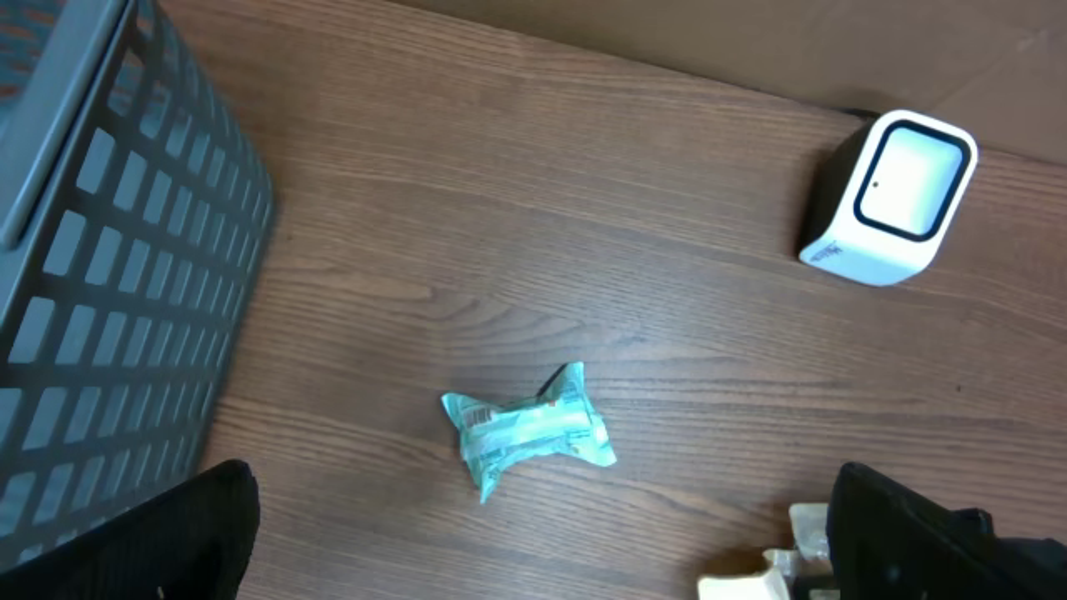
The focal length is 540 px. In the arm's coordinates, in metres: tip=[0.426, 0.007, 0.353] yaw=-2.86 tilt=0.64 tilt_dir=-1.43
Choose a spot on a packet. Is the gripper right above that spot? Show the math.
Packet: pixel (525, 429)
Going straight down, the gripper lands at: (490, 419)
Offset right in the image ≈ 0.026 m
Offset up in the image ≈ -0.006 m
Image right, in the arm's axes = (cos(yaw), sin(yaw)) = (cos(-2.86), sin(-2.86)) = (-0.961, -0.278)
Image up, in the arm's axes = (-sin(yaw), cos(yaw)) = (0.278, -0.961)
Move = offset right × image right + offset up × image up = 0.026 × (-0.961, -0.278) + (-0.006) × (0.278, -0.961) = (-0.027, -0.001) m
Target = tip + move = (0.426, 0.007) + (-0.027, -0.001) = (0.399, 0.006) m
Distance to move = √((-0.027)² + (-0.001)²) = 0.027 m
Lined up (within 0.02 m)? 0.027 ≥ 0.02, so no
